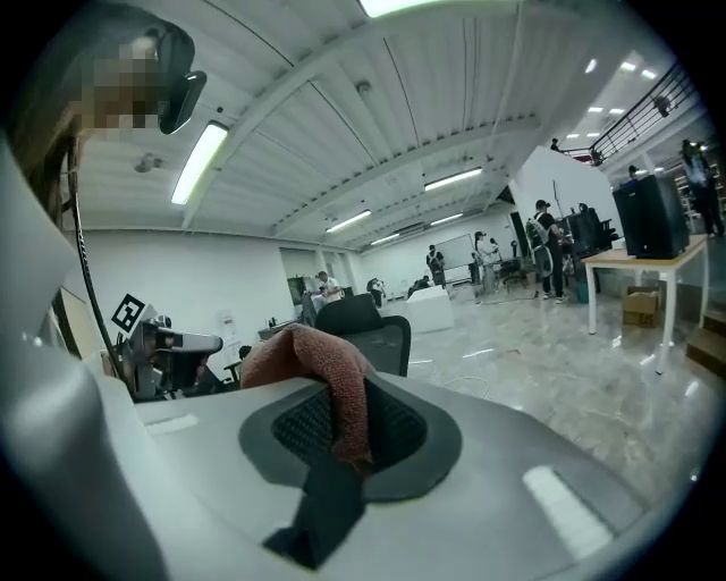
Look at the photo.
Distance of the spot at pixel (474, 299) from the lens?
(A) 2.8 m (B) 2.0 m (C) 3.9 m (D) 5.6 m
C

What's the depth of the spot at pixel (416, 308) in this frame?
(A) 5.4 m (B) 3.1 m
B

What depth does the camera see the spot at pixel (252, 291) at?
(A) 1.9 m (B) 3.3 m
B

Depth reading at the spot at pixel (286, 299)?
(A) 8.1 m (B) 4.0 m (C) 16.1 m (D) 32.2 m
B

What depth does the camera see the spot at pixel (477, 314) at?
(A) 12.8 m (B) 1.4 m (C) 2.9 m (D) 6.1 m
C

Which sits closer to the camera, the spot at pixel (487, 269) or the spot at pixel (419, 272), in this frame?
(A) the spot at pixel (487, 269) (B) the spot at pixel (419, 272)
A

